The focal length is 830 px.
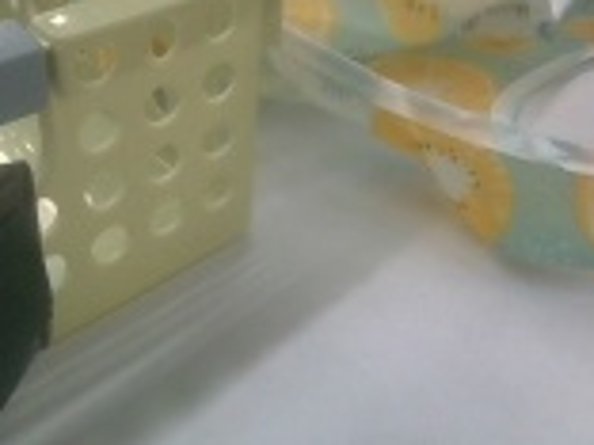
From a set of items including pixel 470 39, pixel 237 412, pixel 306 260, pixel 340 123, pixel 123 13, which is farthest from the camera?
pixel 470 39

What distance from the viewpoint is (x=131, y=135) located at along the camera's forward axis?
0.564 feet

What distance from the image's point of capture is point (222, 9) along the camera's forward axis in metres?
0.169

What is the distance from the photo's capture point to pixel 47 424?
179 millimetres

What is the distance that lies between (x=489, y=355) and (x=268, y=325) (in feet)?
0.172

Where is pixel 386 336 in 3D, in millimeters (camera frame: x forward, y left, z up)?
(199, -21, -27)

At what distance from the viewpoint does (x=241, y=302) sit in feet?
0.677

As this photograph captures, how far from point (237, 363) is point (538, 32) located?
190mm

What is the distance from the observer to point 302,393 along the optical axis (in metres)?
0.186

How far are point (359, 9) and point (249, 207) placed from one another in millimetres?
93

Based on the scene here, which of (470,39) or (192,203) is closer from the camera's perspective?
(192,203)

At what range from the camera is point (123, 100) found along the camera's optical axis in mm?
164

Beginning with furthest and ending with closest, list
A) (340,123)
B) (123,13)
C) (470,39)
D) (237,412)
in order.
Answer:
(470,39) → (340,123) → (237,412) → (123,13)

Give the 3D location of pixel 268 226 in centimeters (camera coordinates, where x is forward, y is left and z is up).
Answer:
(22.8, 0.7, -0.1)

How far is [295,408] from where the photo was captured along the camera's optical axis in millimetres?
183

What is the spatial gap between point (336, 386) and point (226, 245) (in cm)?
5.2

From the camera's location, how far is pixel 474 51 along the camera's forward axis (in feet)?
0.981

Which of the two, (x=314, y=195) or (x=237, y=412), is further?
(x=314, y=195)

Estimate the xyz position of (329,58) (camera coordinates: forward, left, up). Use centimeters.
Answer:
(22.5, -0.9, 4.5)

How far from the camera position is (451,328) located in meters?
0.201

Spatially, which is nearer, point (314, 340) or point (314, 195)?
point (314, 340)

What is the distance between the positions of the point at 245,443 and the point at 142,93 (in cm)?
7.5

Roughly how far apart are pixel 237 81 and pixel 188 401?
71 millimetres
